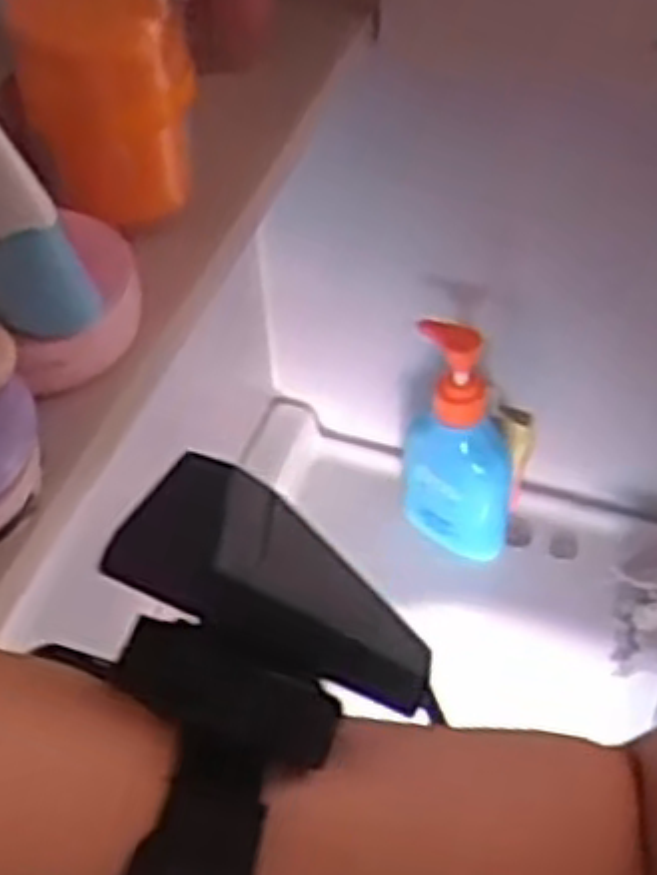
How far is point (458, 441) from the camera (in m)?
0.78
